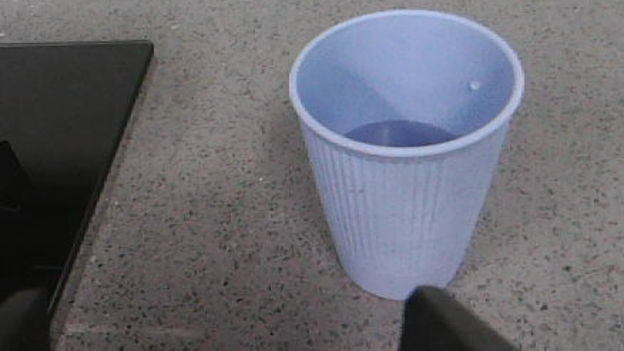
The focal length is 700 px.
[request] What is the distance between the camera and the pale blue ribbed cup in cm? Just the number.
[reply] 22.9
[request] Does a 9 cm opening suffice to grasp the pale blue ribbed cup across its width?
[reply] yes
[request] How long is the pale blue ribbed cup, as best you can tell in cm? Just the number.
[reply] 11.1
